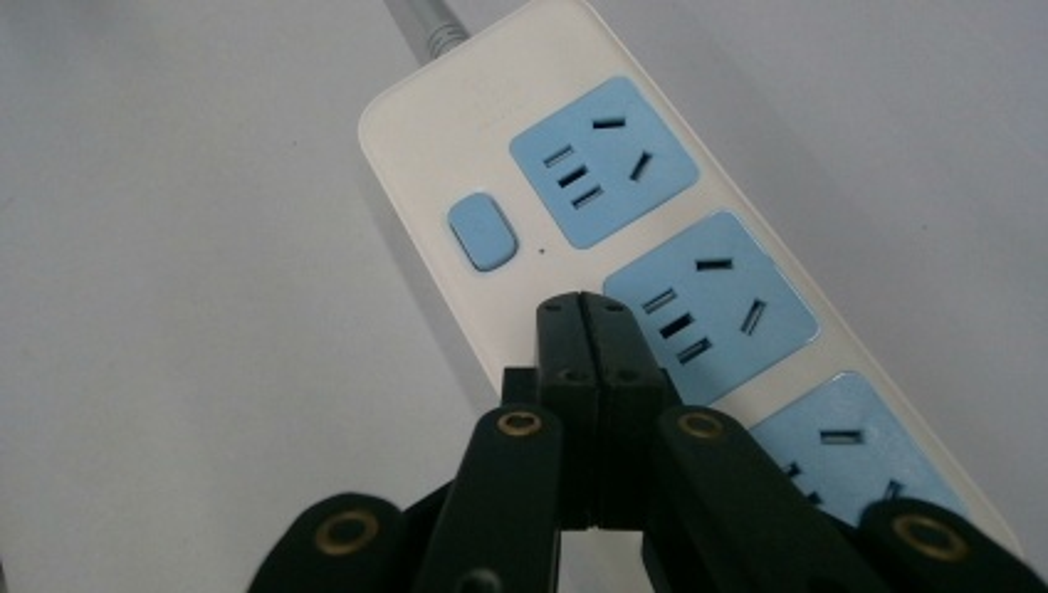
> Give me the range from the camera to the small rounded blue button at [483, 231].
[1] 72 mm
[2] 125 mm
2
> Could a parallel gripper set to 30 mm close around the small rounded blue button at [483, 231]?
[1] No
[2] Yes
2
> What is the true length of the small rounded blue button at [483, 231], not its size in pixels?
19 mm
